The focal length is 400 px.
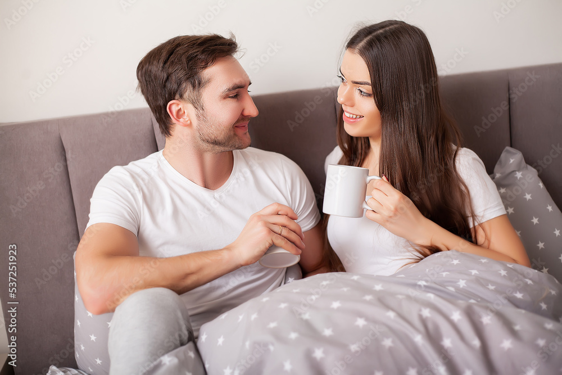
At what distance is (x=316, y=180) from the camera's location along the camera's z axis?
1462 mm

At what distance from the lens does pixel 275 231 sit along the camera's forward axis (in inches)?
41.1

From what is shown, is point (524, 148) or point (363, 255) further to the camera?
point (524, 148)

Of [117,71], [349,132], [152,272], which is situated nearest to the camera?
[152,272]

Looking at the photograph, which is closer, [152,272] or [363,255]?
[152,272]

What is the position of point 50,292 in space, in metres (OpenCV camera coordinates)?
(-0.75, 0.34, 1.29)

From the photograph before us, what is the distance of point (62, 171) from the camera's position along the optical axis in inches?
50.4

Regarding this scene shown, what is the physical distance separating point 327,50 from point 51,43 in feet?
3.18

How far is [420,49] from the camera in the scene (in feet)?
3.67

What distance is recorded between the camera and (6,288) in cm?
127

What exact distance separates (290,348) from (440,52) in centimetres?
131

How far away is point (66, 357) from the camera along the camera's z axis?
4.31 ft

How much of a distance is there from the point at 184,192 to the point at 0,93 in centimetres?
76

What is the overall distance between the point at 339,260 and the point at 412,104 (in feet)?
1.79

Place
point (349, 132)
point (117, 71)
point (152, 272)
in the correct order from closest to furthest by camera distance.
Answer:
point (152, 272) < point (349, 132) < point (117, 71)

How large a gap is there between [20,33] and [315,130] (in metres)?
1.05

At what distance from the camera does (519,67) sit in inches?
59.7

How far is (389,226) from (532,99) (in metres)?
0.84

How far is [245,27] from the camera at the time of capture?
1.44 meters

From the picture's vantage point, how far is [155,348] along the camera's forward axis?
0.76 meters

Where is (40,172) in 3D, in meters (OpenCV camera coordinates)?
(-0.76, -0.05, 1.26)

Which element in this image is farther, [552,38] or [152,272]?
[552,38]

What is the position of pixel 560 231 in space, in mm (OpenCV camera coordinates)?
(888, 140, 1265)
